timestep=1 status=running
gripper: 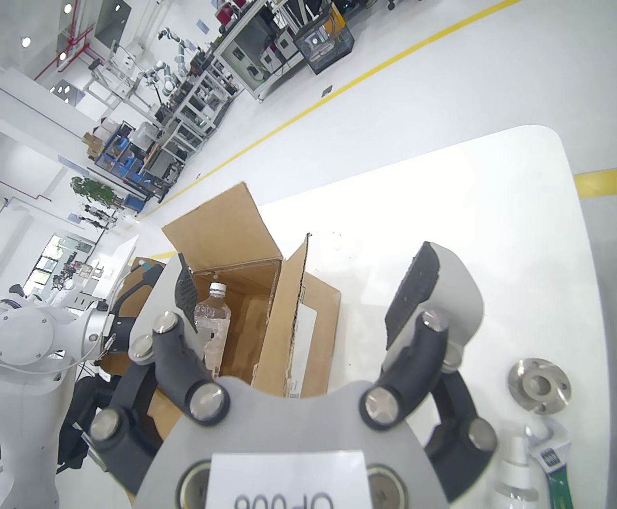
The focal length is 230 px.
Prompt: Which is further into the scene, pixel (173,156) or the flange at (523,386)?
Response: pixel (173,156)

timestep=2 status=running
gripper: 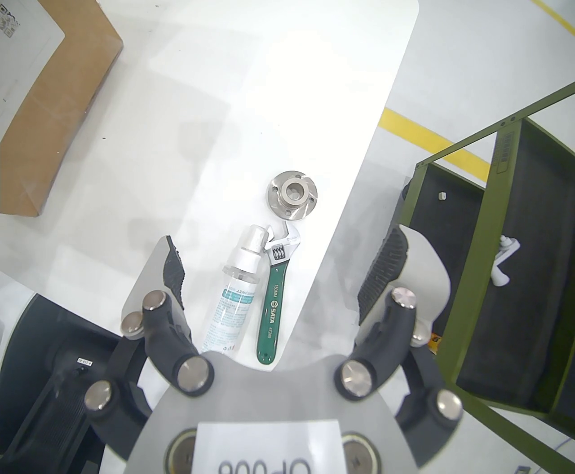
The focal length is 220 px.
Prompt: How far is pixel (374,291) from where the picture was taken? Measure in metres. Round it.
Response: about 0.09 m

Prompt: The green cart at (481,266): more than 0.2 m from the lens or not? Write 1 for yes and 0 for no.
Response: 1

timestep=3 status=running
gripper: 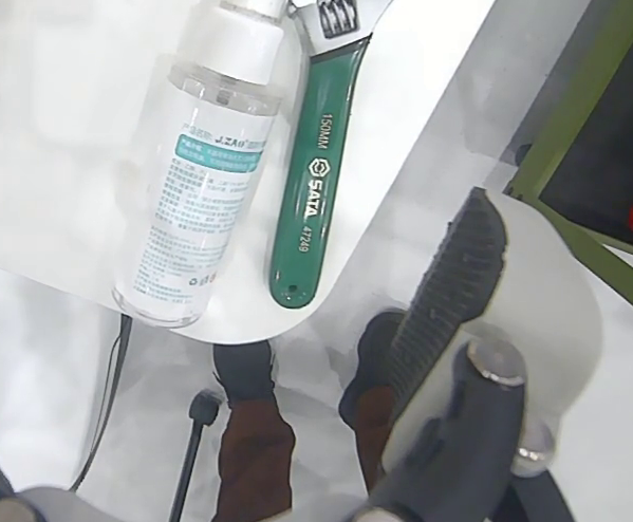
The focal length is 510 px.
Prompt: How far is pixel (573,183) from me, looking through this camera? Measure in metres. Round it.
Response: about 0.79 m

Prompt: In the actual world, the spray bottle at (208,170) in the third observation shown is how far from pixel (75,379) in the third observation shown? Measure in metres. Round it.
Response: about 0.85 m

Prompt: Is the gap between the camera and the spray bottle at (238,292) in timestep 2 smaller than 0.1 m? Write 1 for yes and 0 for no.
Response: 0

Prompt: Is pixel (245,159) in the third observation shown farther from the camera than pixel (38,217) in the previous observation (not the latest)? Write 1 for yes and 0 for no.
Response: 0

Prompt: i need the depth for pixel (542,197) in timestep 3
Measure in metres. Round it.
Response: about 0.79 m

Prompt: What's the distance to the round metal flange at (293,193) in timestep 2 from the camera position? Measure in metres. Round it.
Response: about 0.25 m

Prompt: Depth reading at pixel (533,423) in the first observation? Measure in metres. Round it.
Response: about 0.21 m

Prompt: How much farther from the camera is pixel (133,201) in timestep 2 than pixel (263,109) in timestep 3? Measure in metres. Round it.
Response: 0.08 m

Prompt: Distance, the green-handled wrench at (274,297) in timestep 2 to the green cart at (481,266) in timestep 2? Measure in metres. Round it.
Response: about 0.48 m

